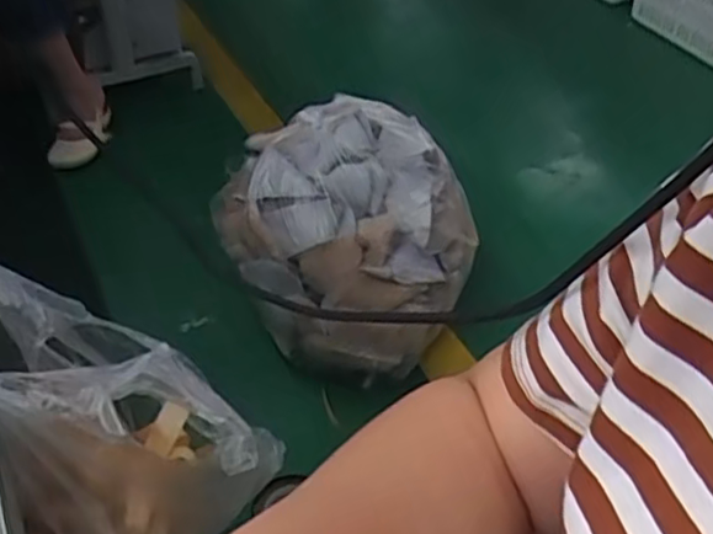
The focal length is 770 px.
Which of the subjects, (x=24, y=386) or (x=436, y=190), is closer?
(x=24, y=386)

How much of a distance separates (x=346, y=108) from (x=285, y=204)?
0.219 metres

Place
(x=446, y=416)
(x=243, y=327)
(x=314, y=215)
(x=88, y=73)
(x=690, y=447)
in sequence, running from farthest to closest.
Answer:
(x=88, y=73) > (x=243, y=327) > (x=314, y=215) > (x=446, y=416) > (x=690, y=447)

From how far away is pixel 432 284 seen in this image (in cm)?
132.1

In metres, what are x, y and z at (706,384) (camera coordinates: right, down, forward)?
(0.099, 0.033, 0.219)

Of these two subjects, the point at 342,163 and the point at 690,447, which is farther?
the point at 342,163

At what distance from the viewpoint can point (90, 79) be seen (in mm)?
1966

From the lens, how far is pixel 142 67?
201.9cm

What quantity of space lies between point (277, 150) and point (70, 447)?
0.909 m

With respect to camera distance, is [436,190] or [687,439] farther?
[436,190]

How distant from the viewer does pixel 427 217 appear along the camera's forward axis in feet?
4.157

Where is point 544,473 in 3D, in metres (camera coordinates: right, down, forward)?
(0.080, 0.088, 0.327)

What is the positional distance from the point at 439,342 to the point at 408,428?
1108 millimetres

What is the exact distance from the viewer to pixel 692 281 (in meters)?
0.226

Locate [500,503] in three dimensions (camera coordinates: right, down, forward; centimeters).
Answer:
(6.0, 9.8, 31.9)

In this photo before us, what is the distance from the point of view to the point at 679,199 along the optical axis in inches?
10.41

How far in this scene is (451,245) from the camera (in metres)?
1.330

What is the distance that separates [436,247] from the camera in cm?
129.6

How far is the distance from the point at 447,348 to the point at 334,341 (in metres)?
0.299

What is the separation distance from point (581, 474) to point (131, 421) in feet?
1.402

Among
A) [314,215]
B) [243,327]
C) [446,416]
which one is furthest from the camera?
[243,327]

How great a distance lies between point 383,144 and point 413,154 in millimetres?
56

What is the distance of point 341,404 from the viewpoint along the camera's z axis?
132.6cm
